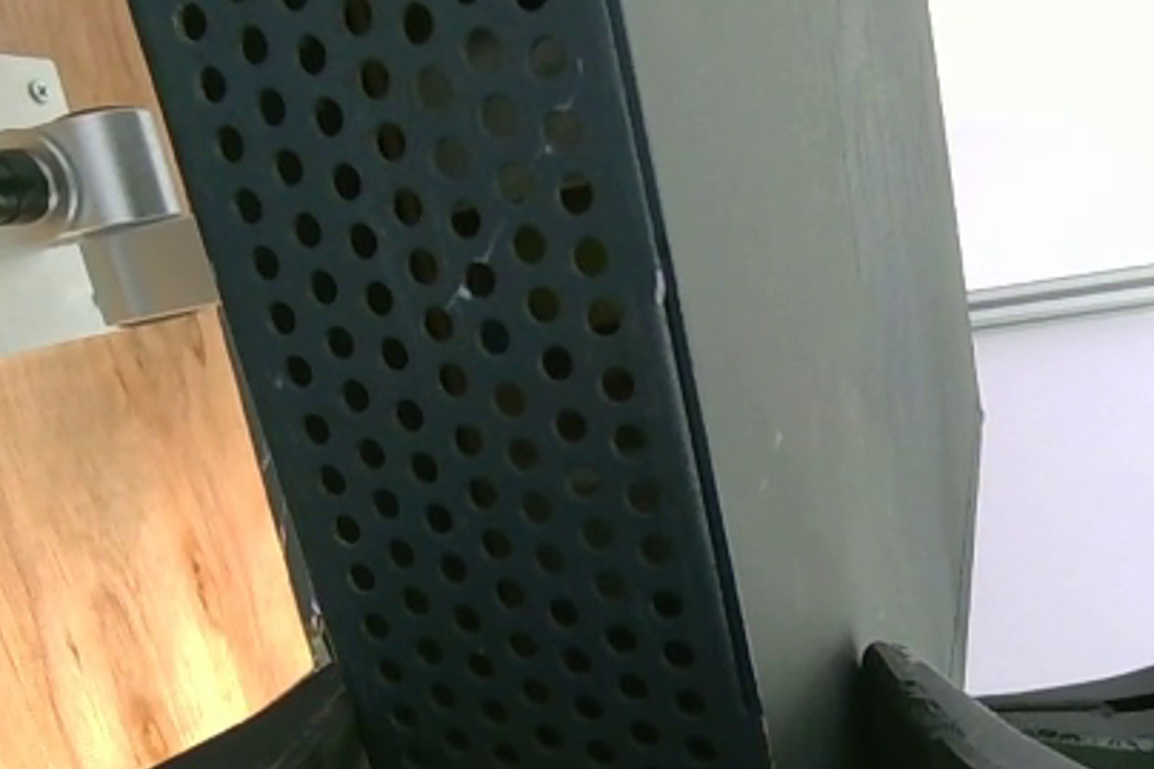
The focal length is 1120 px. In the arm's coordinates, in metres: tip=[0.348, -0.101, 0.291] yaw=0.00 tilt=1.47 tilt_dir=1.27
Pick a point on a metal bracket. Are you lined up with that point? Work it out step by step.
Metal bracket: at (29, 224)
Going straight down, the gripper lands at: (644, 671)
Error right in the image ~ 0.073 m (measured in the arm's xy plane; from this camera angle, the point appears left of the landing spot)
Error up in the image ~ 0.182 m
Image right, in the arm's axes = (cos(yaw), sin(yaw)) = (cos(0.00), sin(0.00)) = (1.000, 0.000)
Image up, in the arm's axes = (-sin(yaw), cos(yaw)) = (0.000, 1.000)
Move = error right * image right + error up * image up = 0.073 * (1.000, 0.000) + 0.182 * (0.000, 1.000) = (0.073, 0.182) m
Target = tip + move = (0.348, -0.101) + (0.073, 0.182) = (0.421, 0.081) m
Length of the move = sqrt(0.073**2 + 0.182**2) = 0.196 m
Lined up (within 0.02 m)? 0.196 >= 0.02, so no
